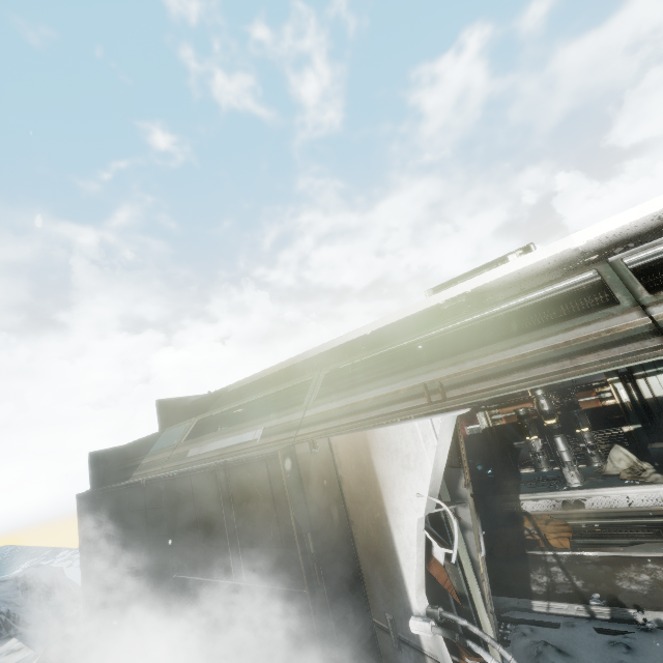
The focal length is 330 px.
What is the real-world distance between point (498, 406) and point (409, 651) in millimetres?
8888

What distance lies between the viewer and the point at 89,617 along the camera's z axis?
707 cm

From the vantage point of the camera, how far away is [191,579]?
487 cm

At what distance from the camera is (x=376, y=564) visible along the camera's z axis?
2.82 m

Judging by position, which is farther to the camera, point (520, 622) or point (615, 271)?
point (520, 622)

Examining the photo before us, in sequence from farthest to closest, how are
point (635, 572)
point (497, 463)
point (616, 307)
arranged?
point (497, 463) > point (635, 572) > point (616, 307)

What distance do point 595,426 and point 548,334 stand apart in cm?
826

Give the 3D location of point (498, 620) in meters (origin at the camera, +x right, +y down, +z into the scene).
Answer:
(2.39, 4.12, 4.73)

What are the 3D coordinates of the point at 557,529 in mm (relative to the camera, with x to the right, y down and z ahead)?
(4518, 3960, 6617)

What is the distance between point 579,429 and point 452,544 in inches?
263

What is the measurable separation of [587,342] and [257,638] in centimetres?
483

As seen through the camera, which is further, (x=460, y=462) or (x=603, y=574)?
(x=603, y=574)

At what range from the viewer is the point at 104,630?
660 centimetres

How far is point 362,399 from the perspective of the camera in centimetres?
390

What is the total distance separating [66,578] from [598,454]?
651 inches

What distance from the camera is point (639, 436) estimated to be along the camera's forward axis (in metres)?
8.17

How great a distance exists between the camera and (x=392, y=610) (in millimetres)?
2695

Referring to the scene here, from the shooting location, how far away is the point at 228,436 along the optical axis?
17.7 ft

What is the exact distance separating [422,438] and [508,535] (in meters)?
6.65

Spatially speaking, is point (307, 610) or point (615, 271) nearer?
point (615, 271)

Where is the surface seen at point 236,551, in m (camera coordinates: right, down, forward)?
(-1.23, 2.85, 4.29)

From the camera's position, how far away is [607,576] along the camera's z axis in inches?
200

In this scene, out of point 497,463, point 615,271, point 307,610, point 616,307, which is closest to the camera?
point 616,307
